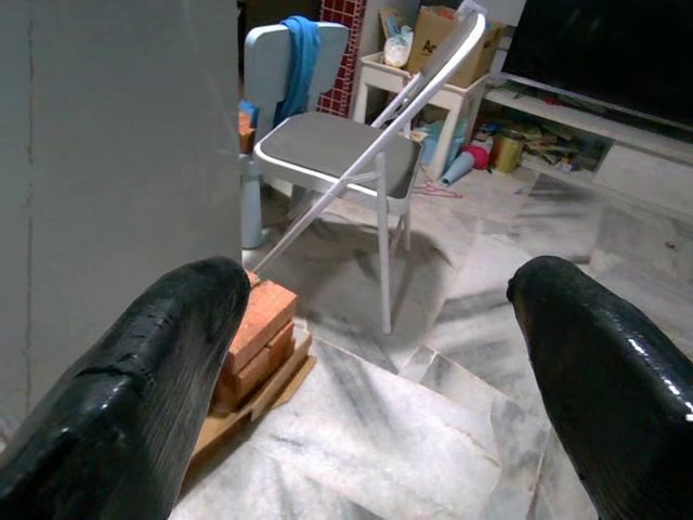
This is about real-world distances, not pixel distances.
Between the spot at [296, 484] and the spot at [318, 80], the distance is one hundred centimetres.
From the lens, the spot at [185, 452] is about eight centimetres away.
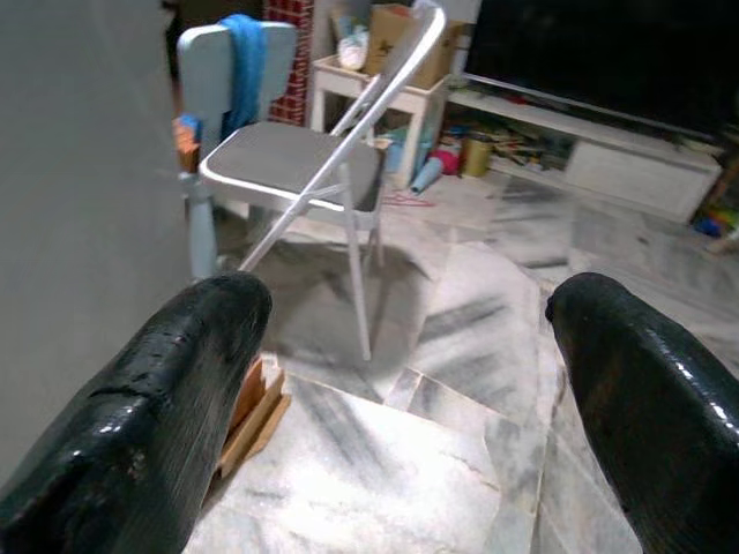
Between the spot at [315, 410] and the spot at [700, 423], the distance is ninety-nine centimetres.
From the lens, the spot at [355, 434] is about ninety-seven centimetres away.
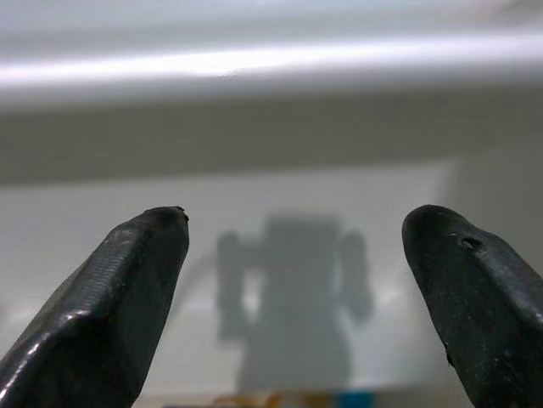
Between the spot at [166, 238] and the spot at [135, 382], the distance is three centimetres.
From the lens, the spot at [456, 218] is about eight centimetres away.
